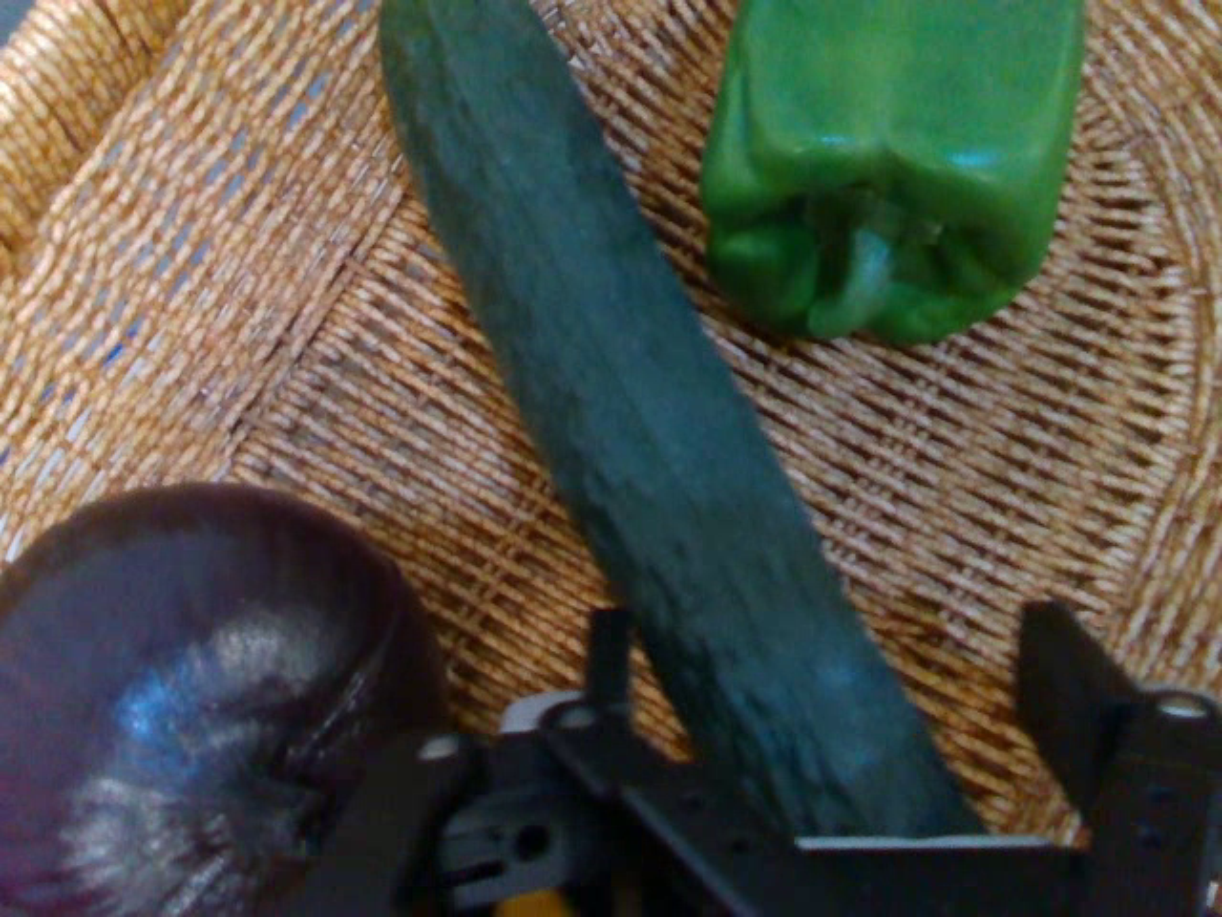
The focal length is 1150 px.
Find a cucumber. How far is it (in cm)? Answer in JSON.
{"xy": [615, 402], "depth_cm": 19.5}
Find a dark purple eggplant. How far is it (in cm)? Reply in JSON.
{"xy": [189, 688], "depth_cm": 16.9}
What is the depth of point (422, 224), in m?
0.258
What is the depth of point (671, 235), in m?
0.262
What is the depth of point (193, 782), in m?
0.166
